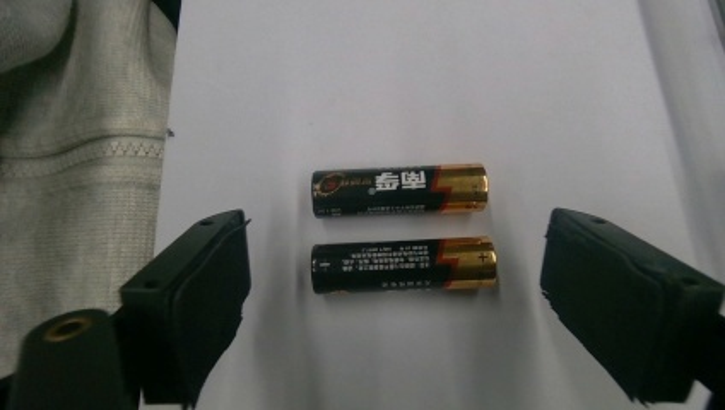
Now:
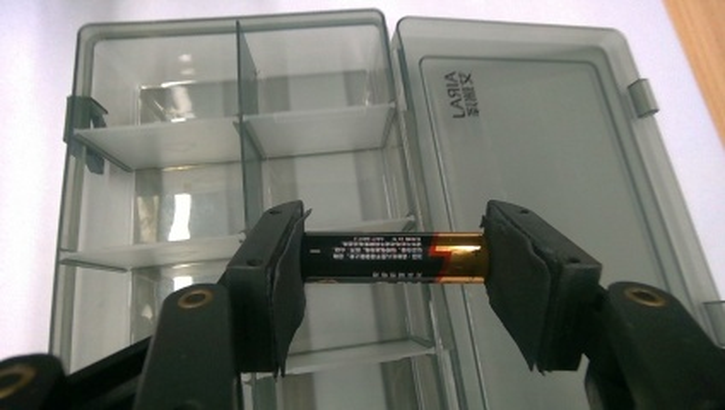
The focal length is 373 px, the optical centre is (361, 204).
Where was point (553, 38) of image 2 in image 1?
out of view
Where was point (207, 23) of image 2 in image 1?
out of view
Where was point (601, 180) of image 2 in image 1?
out of view
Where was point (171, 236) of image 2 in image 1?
out of view
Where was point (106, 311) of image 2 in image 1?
[698, 90]
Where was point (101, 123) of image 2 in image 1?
out of view
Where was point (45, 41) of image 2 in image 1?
out of view
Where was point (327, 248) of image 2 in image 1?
on the gripper
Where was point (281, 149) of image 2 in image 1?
out of view
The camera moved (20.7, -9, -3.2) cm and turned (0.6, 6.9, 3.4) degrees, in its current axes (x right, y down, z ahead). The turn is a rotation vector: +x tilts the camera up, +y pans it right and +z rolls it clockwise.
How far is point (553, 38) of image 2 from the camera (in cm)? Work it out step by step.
In image 1: out of view, so can't triangulate
Estimated depth ≈ 21.0 cm
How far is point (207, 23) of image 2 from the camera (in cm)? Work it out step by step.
In image 1: out of view, so can't triangulate
Estimated depth ≈ 16.0 cm
